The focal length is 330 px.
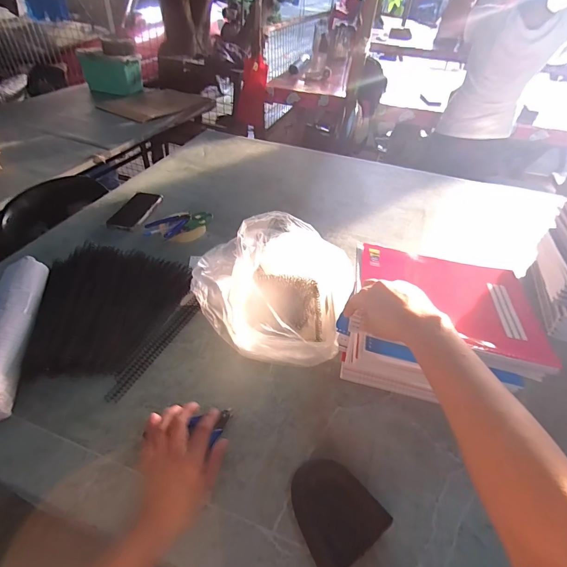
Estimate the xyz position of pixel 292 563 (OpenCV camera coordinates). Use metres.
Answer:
(0.010, 0.315, 0.363)

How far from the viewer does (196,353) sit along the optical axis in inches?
21.93

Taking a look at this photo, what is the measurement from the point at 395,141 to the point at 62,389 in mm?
2633

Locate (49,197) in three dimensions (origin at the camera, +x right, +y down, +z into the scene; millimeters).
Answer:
(-834, -305, 1154)

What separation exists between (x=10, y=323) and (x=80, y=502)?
30.1cm

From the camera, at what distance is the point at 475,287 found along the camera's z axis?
0.517m

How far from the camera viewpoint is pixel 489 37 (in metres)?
1.453

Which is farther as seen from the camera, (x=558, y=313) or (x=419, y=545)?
(x=558, y=313)

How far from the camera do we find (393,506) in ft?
1.335

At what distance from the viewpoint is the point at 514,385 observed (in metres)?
0.420

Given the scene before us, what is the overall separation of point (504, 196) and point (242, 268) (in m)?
0.911

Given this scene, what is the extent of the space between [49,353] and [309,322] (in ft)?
1.409

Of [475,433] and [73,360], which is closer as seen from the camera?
[475,433]

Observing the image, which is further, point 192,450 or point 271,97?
point 271,97

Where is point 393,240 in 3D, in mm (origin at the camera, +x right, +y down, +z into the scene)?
(286, -112, 865)

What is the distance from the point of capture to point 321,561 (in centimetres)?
34.9

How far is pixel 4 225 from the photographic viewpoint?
0.999 meters

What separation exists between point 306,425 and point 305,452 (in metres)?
0.039

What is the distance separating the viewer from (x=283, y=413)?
0.490 metres

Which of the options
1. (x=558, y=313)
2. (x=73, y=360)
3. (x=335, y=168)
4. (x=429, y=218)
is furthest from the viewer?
(x=335, y=168)

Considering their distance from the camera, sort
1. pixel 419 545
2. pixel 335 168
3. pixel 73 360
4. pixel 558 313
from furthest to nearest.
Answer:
pixel 335 168, pixel 558 313, pixel 73 360, pixel 419 545

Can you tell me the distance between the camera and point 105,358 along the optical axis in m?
0.519

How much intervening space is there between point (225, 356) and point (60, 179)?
108.8cm
